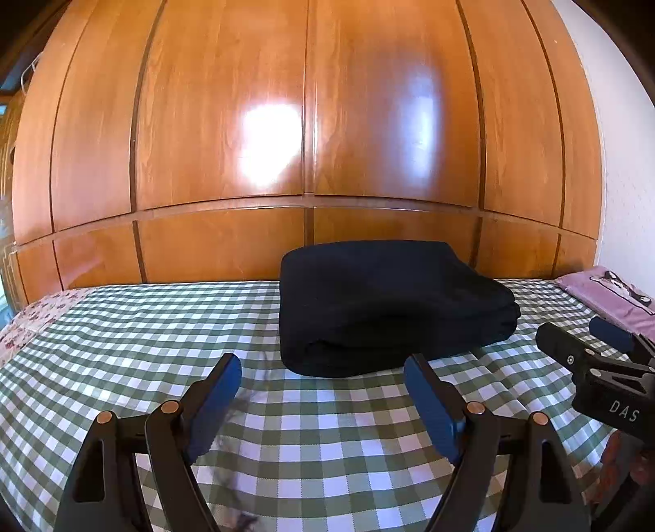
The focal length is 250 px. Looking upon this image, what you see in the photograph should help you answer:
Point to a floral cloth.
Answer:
(37, 315)

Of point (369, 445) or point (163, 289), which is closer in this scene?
point (369, 445)

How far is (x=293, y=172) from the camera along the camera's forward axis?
1.333 ft

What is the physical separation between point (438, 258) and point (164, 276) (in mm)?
515

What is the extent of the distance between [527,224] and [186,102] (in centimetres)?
81.7

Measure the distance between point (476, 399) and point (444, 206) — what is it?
396 millimetres

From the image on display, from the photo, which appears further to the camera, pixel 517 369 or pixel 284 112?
pixel 284 112

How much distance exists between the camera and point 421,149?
0.404m

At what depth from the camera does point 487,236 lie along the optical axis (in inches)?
18.95

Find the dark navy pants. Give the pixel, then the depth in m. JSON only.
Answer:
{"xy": [385, 307], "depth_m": 0.208}

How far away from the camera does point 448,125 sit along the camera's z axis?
1.263ft

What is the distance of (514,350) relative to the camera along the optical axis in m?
0.230

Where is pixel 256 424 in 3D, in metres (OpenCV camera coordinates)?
(-0.049, 0.105, 0.161)

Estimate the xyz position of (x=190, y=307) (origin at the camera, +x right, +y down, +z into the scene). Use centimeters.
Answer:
(-19.7, 3.7, 33.8)

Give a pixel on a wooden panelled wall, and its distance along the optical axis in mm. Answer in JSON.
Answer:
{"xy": [307, 143], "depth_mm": 388}

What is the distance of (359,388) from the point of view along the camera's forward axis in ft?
0.652

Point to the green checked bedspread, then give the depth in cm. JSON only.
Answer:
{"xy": [123, 340], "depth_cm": 24.6}

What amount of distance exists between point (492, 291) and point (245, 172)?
0.417 meters

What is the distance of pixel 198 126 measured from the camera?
351 mm

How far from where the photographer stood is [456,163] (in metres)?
0.416

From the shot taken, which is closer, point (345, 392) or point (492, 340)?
point (345, 392)
